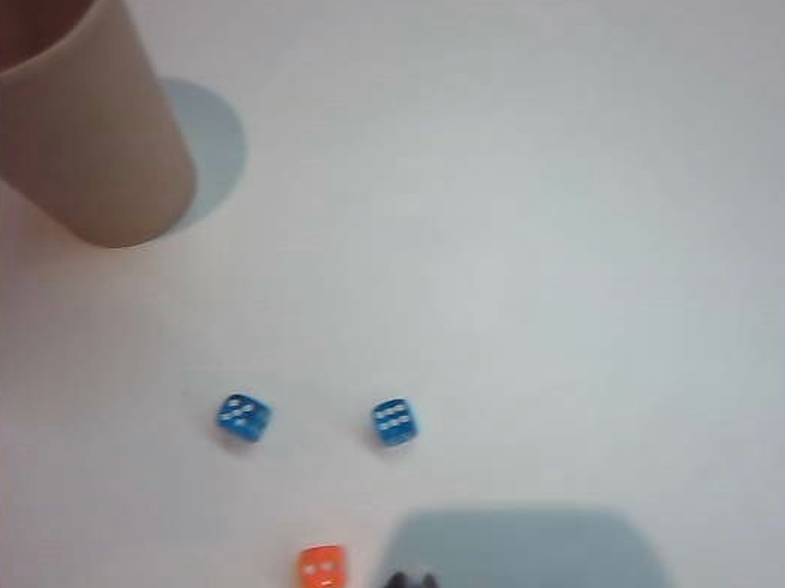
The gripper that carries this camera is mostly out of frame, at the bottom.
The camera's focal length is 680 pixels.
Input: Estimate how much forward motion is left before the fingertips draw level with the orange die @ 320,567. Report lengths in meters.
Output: roughly 0.065 m
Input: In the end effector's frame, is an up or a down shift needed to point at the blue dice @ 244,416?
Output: down
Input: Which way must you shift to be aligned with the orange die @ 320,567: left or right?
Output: left
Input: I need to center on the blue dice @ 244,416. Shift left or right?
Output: left
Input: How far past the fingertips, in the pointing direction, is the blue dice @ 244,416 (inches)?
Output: roughly 4.0 in
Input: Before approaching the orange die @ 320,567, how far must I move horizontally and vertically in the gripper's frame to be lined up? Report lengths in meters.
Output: left by 0.037 m, down by 0.083 m
